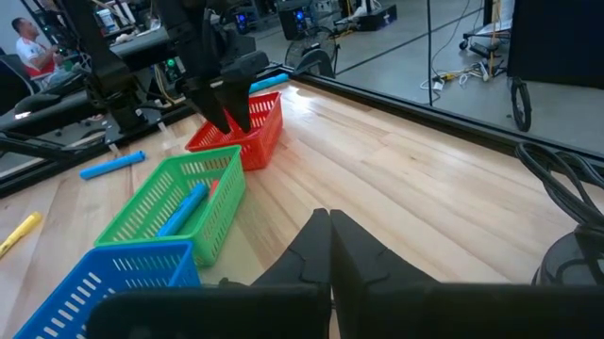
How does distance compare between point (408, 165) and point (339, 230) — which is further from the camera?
point (408, 165)

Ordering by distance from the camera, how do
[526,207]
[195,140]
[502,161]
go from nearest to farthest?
[526,207] < [502,161] < [195,140]

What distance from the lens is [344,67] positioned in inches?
136.39

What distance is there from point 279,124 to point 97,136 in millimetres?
481

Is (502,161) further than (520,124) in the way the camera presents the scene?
No

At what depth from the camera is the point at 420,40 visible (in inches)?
138.04

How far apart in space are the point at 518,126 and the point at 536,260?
6.060 feet

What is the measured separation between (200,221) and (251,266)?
2.54 inches

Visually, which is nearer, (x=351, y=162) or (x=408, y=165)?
(x=408, y=165)

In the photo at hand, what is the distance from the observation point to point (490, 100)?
2.068m

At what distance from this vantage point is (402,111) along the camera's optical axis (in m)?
0.455

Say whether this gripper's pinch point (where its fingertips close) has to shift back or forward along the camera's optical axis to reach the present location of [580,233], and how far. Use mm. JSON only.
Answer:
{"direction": "forward", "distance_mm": 97}

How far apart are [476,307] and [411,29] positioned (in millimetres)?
4580

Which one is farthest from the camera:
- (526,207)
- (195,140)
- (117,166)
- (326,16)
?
(326,16)

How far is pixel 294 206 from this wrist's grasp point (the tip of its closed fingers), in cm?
23.9

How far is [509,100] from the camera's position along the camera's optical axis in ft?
6.581

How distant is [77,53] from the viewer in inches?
22.47

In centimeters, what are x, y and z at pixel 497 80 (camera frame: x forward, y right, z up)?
(225.5, 148.2, 67.9)

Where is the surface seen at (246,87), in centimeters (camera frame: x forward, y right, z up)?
(41.0, -7.0, 11.3)

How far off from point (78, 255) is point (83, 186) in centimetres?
21.2

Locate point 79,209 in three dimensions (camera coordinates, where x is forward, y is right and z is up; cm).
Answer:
(47.7, -34.6, -6.0)

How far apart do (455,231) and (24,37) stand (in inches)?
188.91

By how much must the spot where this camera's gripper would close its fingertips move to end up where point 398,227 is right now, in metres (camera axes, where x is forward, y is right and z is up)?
(0.176, 0.083, -0.034)

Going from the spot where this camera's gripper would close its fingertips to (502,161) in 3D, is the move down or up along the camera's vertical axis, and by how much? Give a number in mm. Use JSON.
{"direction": "up", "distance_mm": 29}

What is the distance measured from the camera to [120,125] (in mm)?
659

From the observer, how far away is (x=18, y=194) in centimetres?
59.3

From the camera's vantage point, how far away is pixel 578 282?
187 mm
